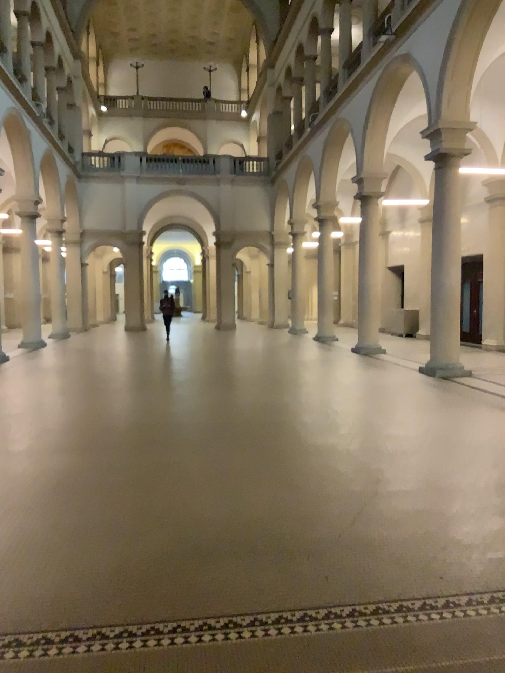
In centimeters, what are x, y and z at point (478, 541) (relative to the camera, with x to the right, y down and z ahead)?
(141, 132, 350)

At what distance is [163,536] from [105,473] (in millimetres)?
1357

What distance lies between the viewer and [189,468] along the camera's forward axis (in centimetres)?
488

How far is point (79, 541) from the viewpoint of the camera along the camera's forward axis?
351 centimetres

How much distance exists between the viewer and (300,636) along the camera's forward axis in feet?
8.39

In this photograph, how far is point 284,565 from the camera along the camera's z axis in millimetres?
3213

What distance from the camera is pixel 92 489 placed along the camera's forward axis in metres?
4.40

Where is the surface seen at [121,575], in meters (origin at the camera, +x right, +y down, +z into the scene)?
(-0.72, 1.36, 3.10)

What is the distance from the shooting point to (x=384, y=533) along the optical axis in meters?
3.61

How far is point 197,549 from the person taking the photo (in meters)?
3.41

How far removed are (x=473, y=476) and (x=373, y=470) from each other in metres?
0.80

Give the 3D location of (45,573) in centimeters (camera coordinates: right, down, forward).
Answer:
(-115, 136, 313)

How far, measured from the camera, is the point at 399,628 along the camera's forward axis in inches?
103

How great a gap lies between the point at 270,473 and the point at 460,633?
2.32 m

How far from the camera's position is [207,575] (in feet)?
10.2
